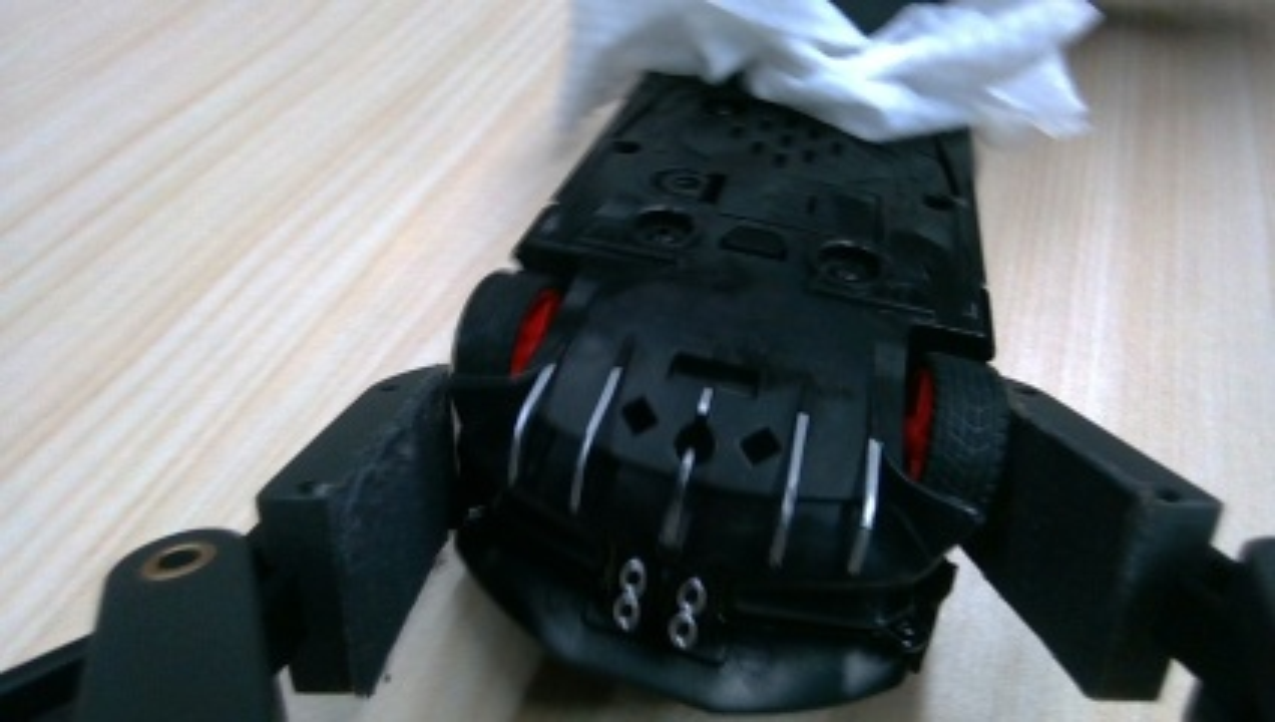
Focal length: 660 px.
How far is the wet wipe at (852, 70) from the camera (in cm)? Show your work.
True size ~ 9.2 cm
Opposite edges: (566, 70), (1069, 70)
Size in the image = 1069 - 566 = 503 px
Depth = focal length * true size / size in the image = 660 * 9.2 / 503 = 12.1 cm
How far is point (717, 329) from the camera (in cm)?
7.6
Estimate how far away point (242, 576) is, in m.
0.056
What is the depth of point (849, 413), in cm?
7.0
